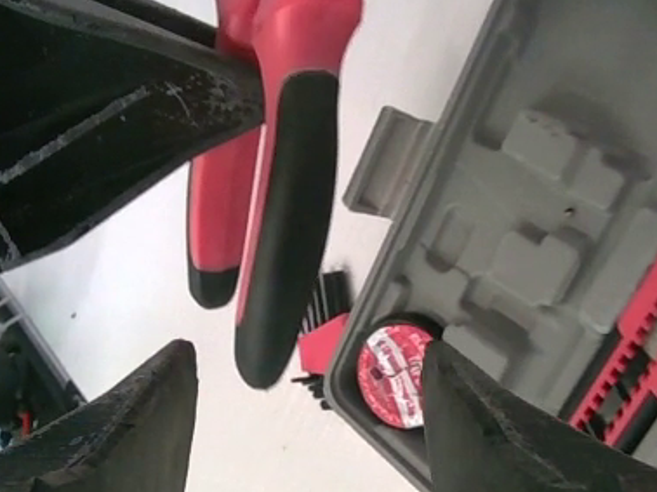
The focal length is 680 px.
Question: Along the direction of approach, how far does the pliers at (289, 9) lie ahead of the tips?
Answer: 0.054 m.

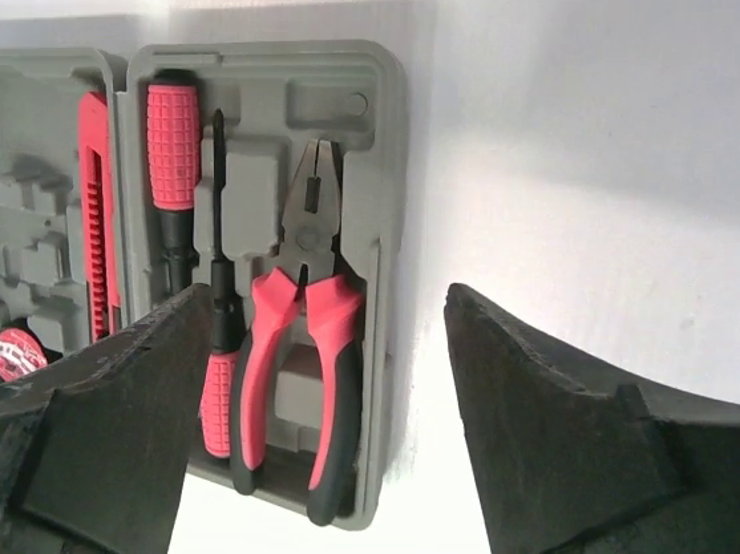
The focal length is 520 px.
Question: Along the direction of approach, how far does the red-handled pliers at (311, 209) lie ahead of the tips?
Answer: 0.054 m.

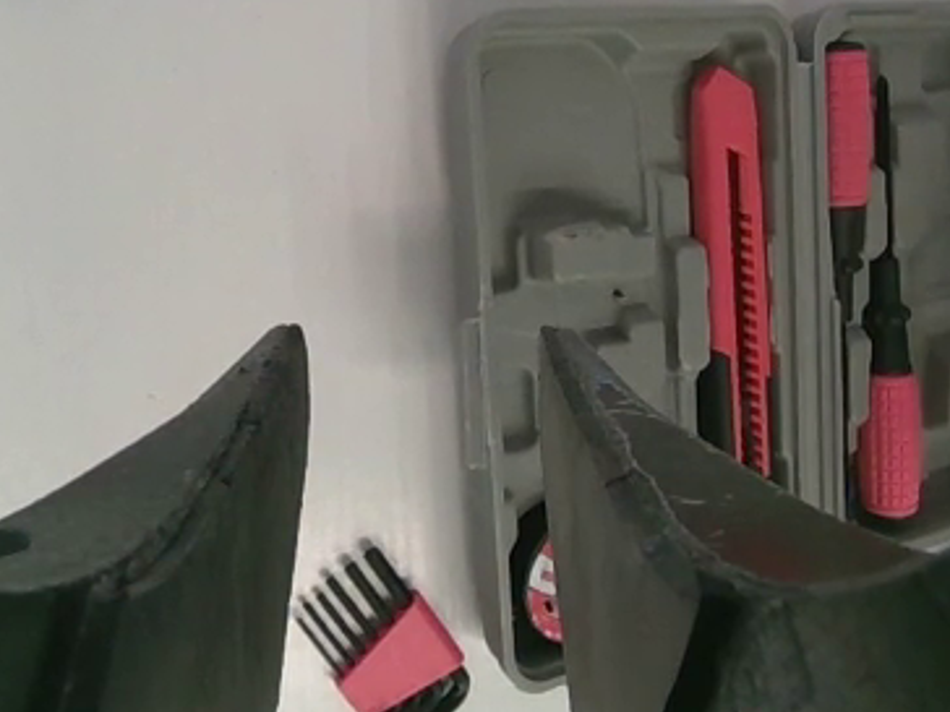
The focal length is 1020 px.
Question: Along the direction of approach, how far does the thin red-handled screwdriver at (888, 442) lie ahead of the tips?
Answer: 0.091 m.

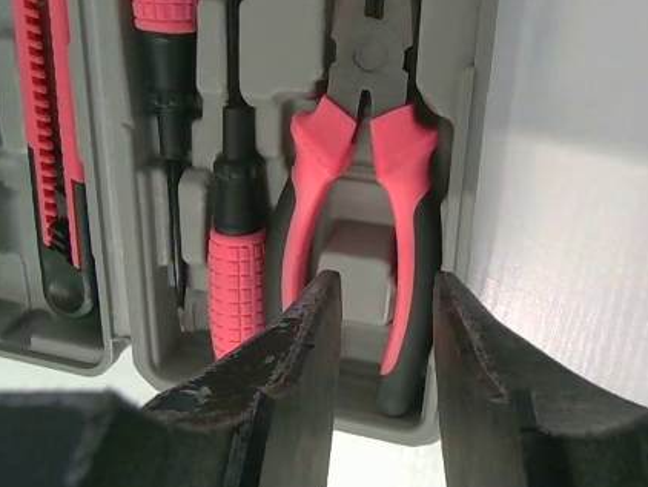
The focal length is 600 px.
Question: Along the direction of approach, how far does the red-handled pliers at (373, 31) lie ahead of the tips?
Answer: 0.068 m.

